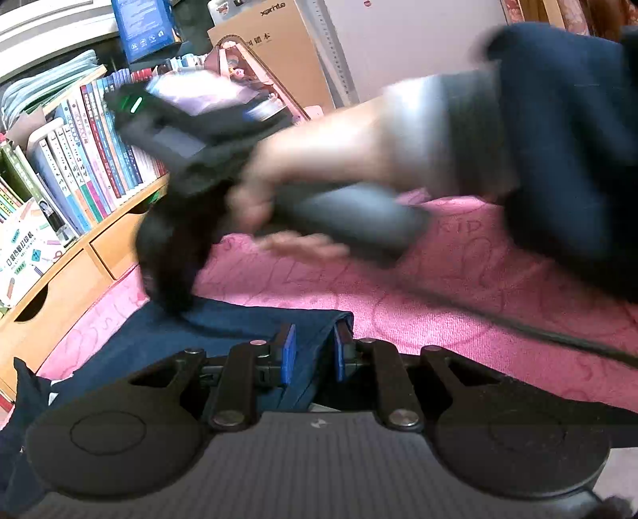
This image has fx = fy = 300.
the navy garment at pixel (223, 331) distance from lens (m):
0.174
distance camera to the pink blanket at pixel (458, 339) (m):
0.139
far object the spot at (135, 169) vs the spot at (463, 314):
spot at (135, 169)
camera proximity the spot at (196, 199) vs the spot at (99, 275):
spot at (196, 199)
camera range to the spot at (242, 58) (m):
0.321
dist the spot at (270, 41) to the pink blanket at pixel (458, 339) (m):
0.539
